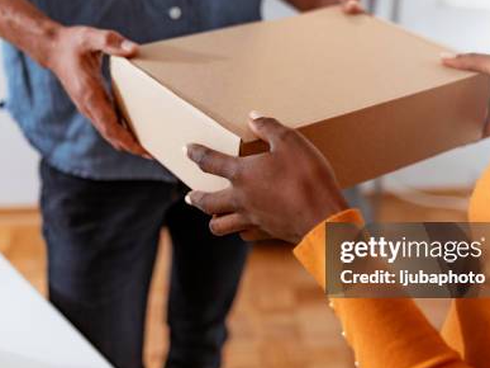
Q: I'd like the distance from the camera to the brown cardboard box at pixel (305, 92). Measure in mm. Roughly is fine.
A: 1125
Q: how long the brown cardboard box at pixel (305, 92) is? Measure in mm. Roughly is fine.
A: 400
